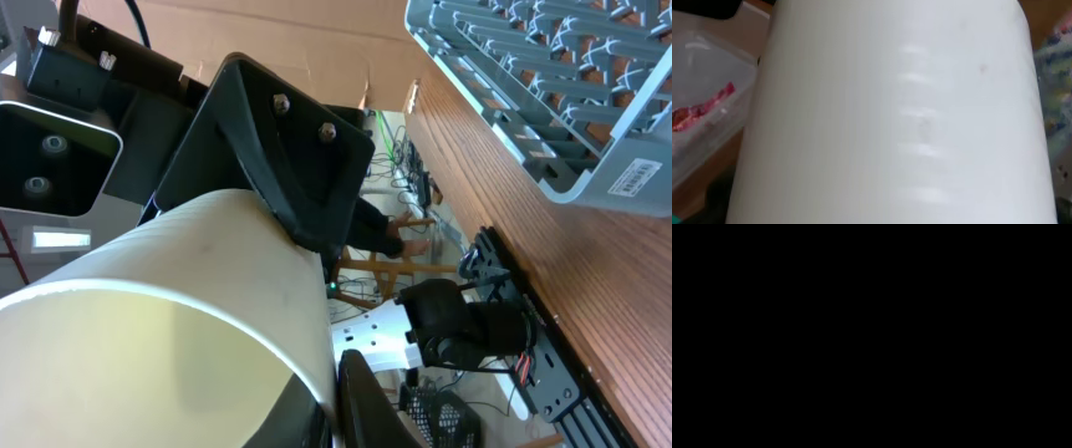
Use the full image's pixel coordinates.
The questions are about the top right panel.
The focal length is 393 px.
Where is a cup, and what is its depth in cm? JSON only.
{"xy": [897, 98], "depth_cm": 7.0}
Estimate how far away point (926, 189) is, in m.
0.06
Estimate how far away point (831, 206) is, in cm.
6.0
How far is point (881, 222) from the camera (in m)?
0.06
